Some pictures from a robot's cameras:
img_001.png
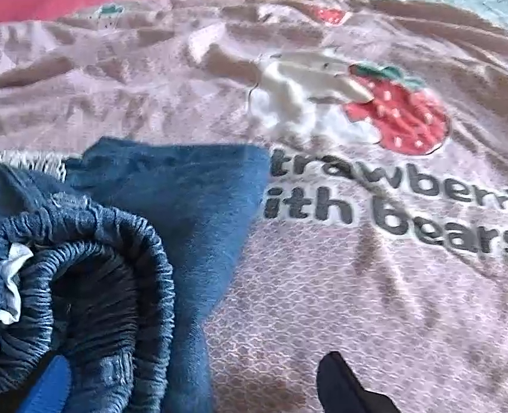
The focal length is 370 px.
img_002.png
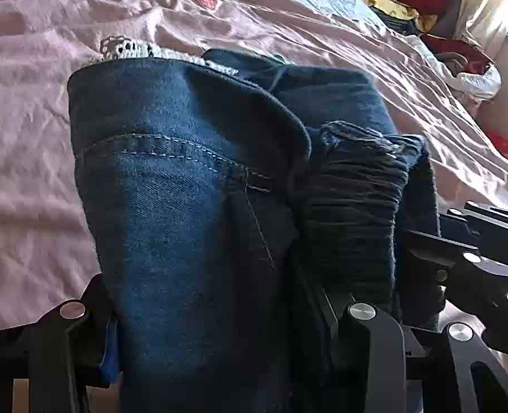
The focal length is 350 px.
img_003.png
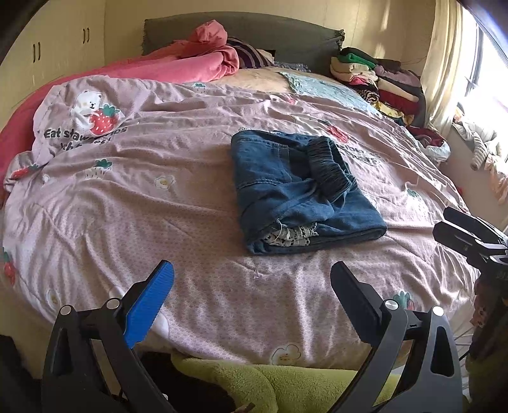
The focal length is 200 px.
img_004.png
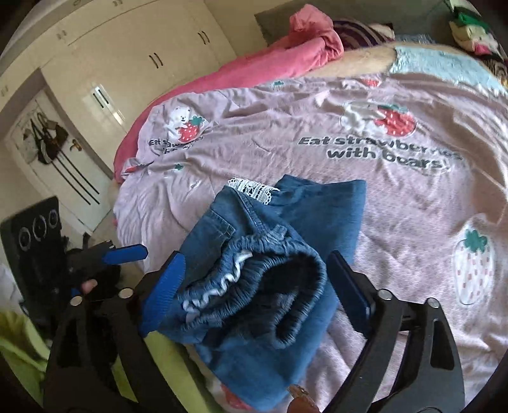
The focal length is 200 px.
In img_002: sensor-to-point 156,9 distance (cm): 36
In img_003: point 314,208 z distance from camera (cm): 18
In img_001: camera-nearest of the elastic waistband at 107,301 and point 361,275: elastic waistband at 107,301
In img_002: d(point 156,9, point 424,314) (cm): 42
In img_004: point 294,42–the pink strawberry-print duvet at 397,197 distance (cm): 124
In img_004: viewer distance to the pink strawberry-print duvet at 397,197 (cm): 17
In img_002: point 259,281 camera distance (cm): 10
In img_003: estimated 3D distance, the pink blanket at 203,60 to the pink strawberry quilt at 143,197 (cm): 85
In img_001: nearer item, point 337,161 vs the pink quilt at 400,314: pink quilt at 400,314
